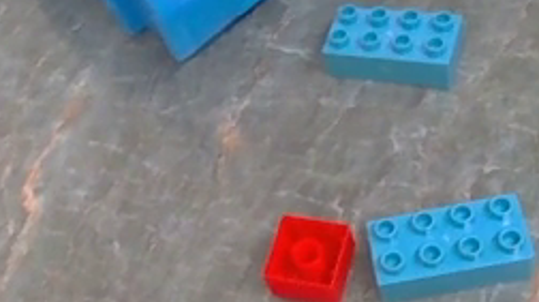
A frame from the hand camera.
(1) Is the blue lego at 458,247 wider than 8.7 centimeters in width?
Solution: No
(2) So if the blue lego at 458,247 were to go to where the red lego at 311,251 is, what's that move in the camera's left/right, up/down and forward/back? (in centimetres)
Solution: Left 5.7 centimeters / down 0.3 centimeters / forward 2.5 centimeters
